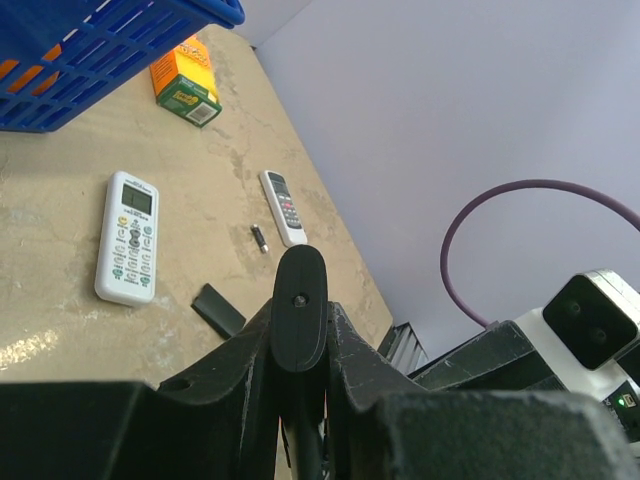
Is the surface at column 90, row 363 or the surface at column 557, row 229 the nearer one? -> The surface at column 90, row 363
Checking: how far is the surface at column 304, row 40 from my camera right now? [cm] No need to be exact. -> 87 cm
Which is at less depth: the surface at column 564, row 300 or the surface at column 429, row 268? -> The surface at column 564, row 300
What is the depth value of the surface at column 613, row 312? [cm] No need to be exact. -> 19 cm
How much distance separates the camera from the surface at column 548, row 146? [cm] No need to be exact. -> 72 cm
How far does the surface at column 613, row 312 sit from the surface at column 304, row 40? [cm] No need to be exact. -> 86 cm
